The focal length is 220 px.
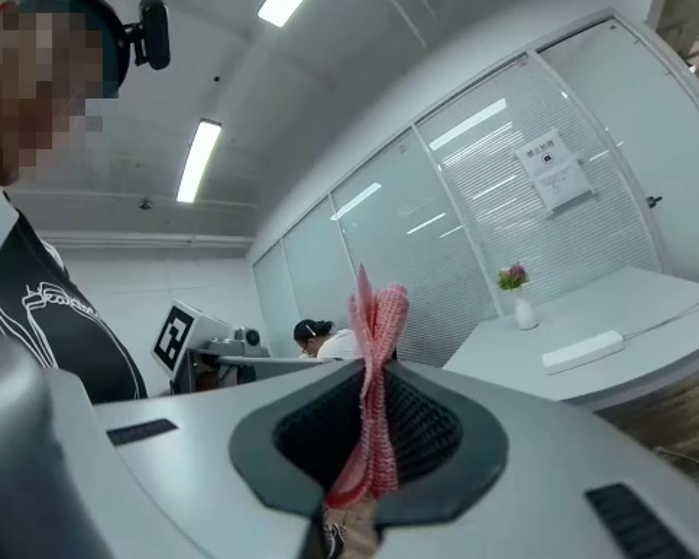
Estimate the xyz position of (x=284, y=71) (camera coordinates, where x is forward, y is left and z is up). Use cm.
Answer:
(194.3, 87.5, 245.6)

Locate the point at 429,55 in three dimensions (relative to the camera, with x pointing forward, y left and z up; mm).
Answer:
(1356, -695, 2106)

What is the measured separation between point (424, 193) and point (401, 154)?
453 millimetres

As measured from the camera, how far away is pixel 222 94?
1.98 metres

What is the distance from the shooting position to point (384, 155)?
6.016 feet

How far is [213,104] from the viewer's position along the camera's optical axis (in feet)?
6.78

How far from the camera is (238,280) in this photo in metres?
3.91

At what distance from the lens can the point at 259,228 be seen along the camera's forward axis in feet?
12.23

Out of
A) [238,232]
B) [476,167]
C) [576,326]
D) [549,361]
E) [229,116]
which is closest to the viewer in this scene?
[549,361]

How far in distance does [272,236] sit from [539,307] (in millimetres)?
3447

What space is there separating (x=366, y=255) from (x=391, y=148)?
104.8 cm

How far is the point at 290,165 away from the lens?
2.95 metres

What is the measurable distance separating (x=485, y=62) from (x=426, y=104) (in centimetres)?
63.5

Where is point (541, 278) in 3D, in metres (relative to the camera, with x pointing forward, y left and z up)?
(1.088, -1.217, -0.026)

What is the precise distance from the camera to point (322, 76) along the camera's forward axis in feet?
6.93

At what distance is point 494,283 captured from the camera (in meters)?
1.31

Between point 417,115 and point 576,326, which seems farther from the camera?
point 417,115

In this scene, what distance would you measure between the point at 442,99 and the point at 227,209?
400.9 cm

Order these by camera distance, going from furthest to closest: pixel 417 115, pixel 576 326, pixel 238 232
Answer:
1. pixel 238 232
2. pixel 417 115
3. pixel 576 326

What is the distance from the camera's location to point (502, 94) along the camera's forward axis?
1.04 m

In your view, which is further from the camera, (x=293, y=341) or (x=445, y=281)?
(x=293, y=341)

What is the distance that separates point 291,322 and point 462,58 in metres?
3.68

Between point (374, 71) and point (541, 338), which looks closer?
point (541, 338)
